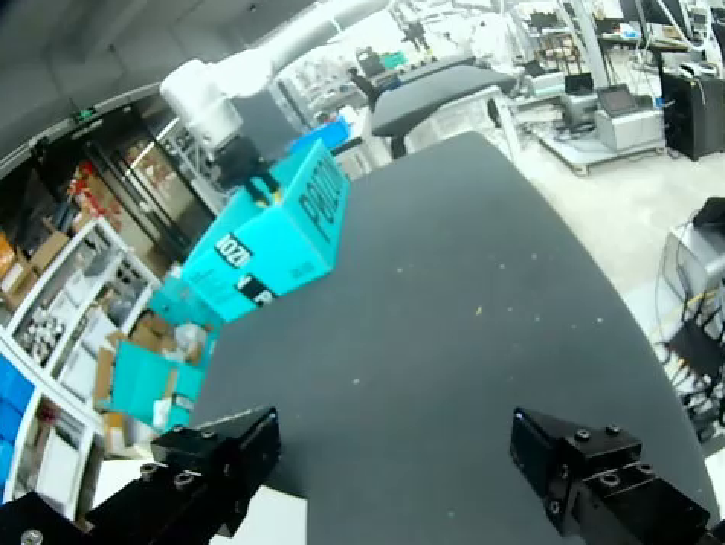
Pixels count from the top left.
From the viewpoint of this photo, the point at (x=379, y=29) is 3854 mm away.
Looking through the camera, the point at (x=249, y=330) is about 586 mm away.
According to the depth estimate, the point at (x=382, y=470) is 265 mm from the camera.
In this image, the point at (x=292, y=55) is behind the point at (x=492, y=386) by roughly 289 mm.
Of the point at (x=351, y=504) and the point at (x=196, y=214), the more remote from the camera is the point at (x=196, y=214).
